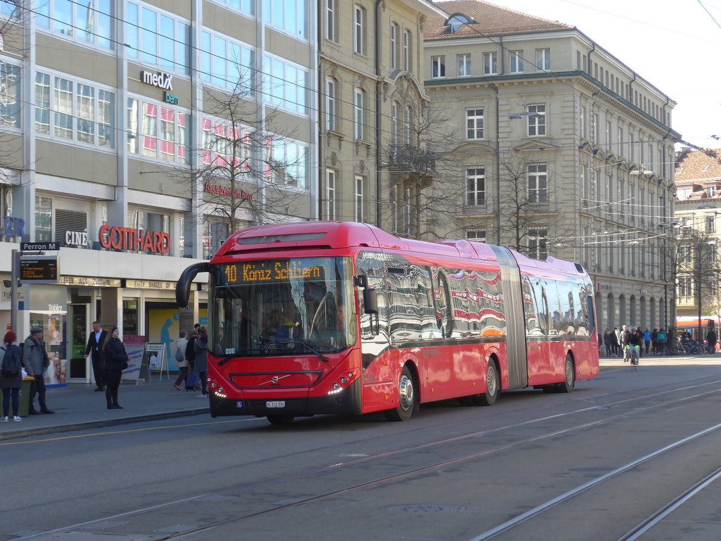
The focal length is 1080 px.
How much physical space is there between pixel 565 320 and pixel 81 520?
19.5m

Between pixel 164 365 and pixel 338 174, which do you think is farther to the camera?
pixel 338 174

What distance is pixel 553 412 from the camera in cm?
1981

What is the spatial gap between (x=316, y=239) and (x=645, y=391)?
13.1 m

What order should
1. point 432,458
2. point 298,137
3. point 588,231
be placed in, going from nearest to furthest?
point 432,458
point 298,137
point 588,231

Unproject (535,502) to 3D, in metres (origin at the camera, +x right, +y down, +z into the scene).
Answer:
(1.50, 1.98, 9.28)

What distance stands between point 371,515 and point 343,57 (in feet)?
117

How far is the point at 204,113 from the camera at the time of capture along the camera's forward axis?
35031 millimetres

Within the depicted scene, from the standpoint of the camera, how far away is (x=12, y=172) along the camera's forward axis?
2769cm

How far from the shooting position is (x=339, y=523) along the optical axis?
844cm

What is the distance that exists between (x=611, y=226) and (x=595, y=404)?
5540 centimetres

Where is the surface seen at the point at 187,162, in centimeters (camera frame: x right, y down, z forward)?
(-546, -340, 3416)

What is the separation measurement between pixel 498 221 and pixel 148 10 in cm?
3129

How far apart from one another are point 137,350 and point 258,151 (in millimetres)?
6720

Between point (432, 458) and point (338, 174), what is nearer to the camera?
point (432, 458)

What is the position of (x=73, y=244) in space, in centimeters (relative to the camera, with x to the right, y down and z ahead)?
(-790, -72, 2980)

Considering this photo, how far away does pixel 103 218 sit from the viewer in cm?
3122

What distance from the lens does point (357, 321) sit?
53.4 ft

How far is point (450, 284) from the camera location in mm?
19938

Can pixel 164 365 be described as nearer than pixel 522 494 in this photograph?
No

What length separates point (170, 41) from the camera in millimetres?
33469

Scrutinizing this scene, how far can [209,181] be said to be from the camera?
32.3 metres

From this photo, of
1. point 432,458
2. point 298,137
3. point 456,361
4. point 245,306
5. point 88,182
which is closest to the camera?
point 432,458
